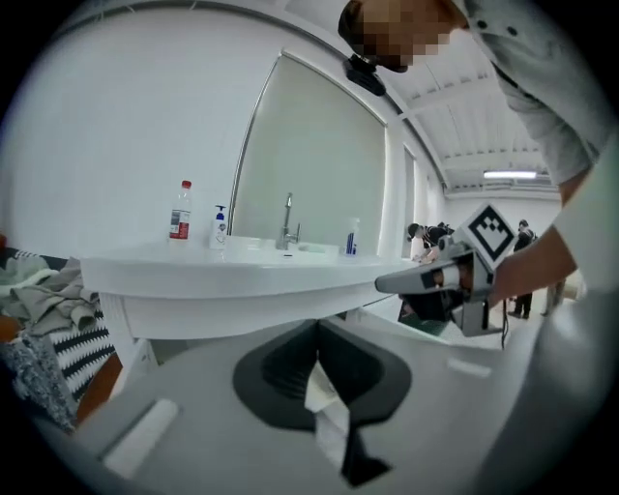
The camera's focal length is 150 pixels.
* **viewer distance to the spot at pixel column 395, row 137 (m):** 1.46
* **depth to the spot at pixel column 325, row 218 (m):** 1.12
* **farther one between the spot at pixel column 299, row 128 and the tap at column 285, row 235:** spot at pixel column 299, row 128
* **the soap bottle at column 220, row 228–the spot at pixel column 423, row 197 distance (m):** 2.99
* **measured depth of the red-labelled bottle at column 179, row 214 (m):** 0.36
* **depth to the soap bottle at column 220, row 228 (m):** 0.50
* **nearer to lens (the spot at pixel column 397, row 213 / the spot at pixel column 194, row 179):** spot at pixel column 194, row 179
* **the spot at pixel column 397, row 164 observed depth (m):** 1.47
